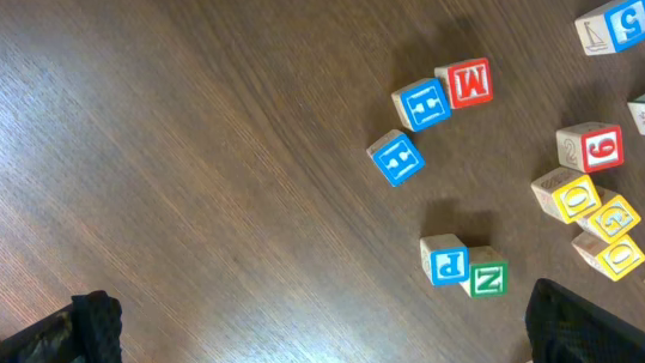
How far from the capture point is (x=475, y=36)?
0.983 ft

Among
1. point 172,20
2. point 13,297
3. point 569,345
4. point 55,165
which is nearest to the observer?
point 569,345

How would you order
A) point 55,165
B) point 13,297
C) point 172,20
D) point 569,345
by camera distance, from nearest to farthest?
1. point 569,345
2. point 172,20
3. point 55,165
4. point 13,297

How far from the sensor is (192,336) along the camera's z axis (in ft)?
1.18

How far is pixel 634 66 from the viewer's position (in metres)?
0.31

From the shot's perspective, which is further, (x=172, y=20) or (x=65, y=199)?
(x=65, y=199)

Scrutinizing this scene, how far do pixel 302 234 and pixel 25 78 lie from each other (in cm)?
25.5

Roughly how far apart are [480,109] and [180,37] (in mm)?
243

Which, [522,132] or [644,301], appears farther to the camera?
[644,301]

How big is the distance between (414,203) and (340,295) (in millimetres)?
106

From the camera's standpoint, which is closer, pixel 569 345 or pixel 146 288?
pixel 569 345

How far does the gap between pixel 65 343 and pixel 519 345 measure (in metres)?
0.40

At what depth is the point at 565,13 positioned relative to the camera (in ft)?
0.98

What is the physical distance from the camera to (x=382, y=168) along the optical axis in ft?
0.96

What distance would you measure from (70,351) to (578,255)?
1.278 ft

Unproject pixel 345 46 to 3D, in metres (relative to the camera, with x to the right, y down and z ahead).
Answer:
(0.017, -0.105, 0.299)

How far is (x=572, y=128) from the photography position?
0.31 metres

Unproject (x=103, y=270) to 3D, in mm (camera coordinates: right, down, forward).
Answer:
(-195, 79, 340)

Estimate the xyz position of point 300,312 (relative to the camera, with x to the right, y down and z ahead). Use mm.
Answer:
(-20, 118, 355)

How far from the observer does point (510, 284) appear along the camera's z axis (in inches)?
13.92

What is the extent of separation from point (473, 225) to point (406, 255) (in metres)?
0.06

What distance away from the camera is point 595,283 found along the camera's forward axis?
0.36 metres

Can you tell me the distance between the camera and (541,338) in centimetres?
8.9
